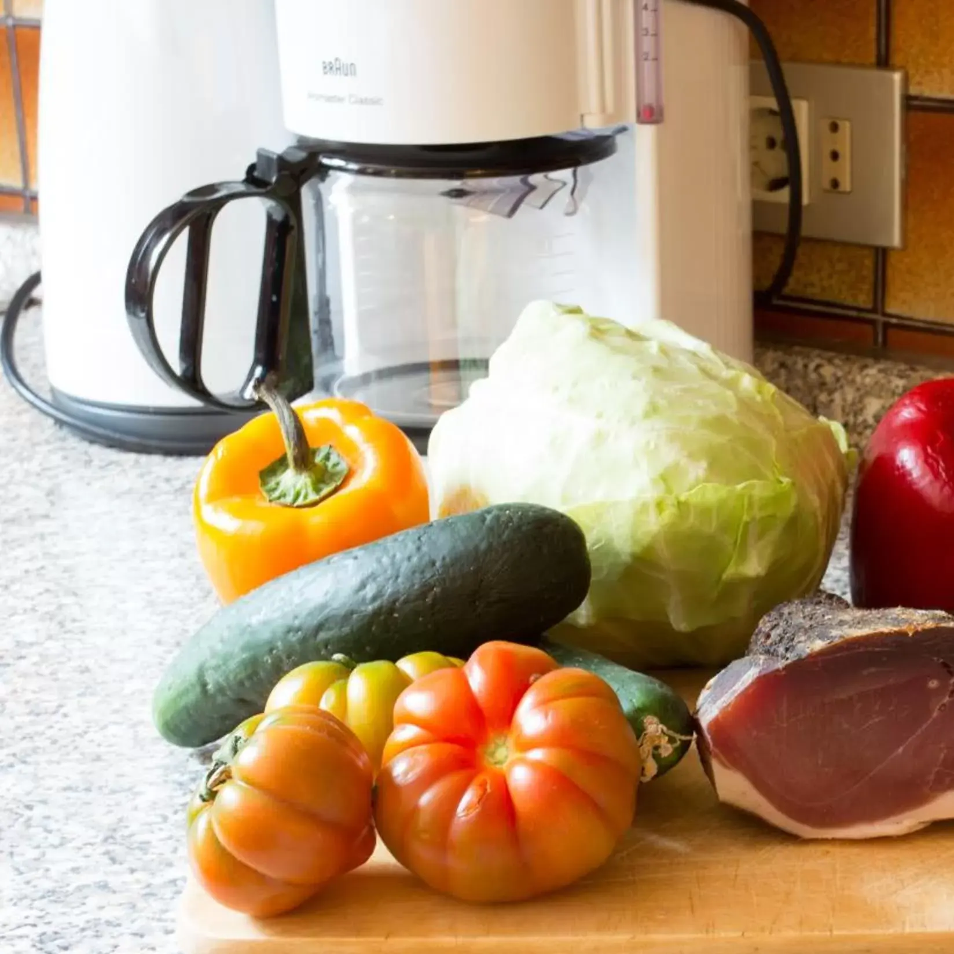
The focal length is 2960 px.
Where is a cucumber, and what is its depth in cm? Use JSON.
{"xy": [377, 611], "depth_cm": 101.9}
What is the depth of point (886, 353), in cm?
143.9
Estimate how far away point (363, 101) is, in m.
1.224
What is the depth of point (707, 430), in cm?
109.8
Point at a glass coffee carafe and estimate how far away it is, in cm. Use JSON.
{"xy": [398, 266], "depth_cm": 134.3}
